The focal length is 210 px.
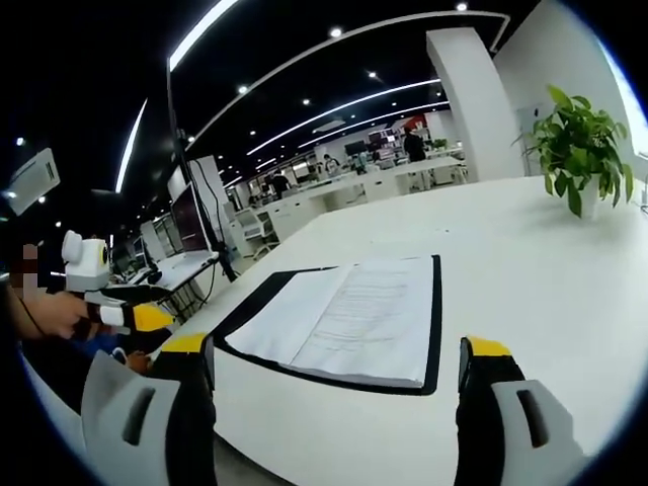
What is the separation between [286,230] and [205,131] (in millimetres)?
2614

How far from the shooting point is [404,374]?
0.201 metres

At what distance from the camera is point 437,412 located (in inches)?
5.92

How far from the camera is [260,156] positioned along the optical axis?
5.616 metres

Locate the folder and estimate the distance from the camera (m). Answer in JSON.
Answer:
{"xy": [354, 319], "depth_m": 0.328}

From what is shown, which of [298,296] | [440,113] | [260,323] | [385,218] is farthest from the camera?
[440,113]

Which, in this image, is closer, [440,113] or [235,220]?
[235,220]

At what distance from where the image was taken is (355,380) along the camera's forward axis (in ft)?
0.741

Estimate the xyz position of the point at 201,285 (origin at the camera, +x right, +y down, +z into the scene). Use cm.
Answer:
(-130.7, 36.4, 183.7)

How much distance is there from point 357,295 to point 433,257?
189mm

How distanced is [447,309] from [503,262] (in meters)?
0.168

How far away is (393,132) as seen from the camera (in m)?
4.607

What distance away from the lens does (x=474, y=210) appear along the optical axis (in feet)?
1.915

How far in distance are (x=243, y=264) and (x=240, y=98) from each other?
277.0 cm

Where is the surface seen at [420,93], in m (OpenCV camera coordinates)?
(2.614, -4.605, 4.725)

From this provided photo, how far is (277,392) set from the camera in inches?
9.52

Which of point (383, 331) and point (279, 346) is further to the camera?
point (279, 346)

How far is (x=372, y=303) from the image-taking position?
352 millimetres
